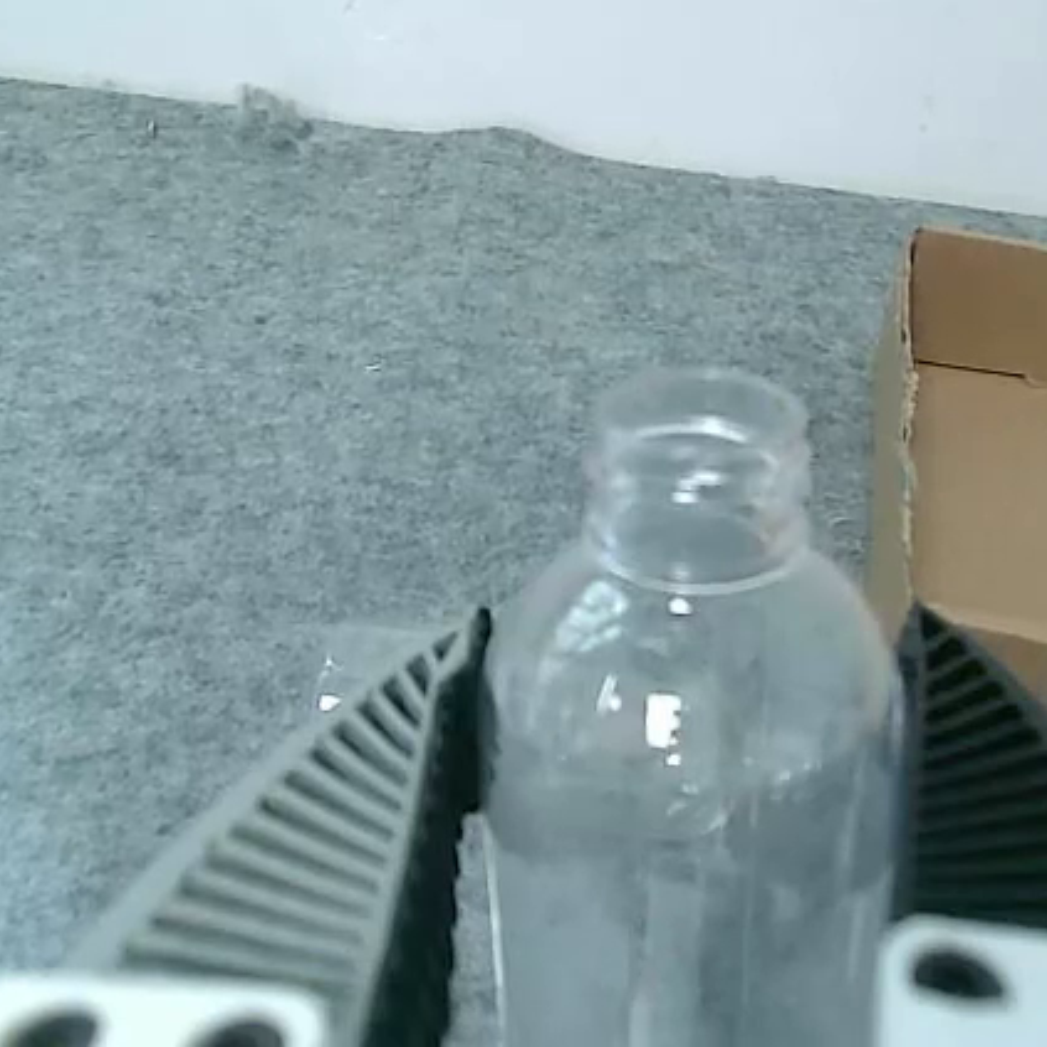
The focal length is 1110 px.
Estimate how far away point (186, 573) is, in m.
0.316
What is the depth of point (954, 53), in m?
0.484
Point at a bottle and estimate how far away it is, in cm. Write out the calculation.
Location: (694, 719)
Opposite edges: (486, 709), (902, 709)
Apparent size = 902 − 486 = 416 px
True size ≈ 4.2 cm
Depth = focal length × true size / apparent size = 1110 × 4.2 / 416 = 11.2 cm
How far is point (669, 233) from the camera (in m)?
0.460
